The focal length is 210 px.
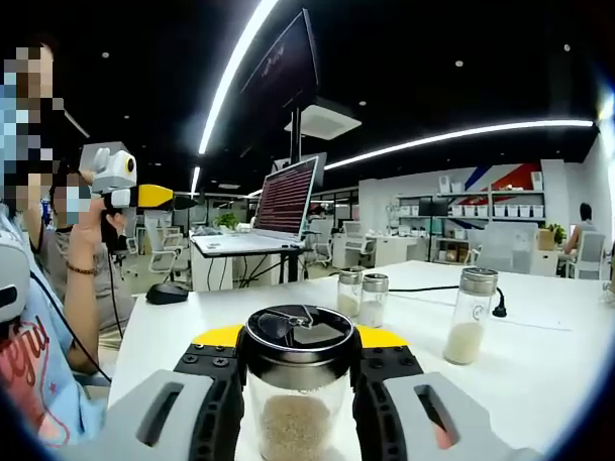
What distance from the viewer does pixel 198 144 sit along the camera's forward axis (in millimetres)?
3818

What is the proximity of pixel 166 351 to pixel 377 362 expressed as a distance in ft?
0.887

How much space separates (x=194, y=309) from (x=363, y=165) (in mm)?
5491

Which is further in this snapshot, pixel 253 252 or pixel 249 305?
pixel 253 252

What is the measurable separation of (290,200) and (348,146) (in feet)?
13.411

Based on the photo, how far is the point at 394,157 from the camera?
472.9 cm

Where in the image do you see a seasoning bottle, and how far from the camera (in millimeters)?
(298, 392), 80 millimeters

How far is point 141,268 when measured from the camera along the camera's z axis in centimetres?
296.0

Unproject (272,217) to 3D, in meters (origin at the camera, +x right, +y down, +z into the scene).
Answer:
(-0.116, -0.043, 0.698)

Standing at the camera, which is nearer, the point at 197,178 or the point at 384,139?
the point at 384,139

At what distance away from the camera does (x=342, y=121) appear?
112.26 inches

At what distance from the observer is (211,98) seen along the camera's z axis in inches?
94.10

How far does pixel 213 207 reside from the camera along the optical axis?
478.9cm

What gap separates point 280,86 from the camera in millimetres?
539

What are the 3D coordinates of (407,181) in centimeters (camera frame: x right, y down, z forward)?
(249.6, -123.1, 481.9)

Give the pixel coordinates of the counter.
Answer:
(544,364)

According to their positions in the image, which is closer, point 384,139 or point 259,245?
point 259,245

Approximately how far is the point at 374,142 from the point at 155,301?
14.439 feet

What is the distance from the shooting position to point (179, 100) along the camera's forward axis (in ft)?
7.410
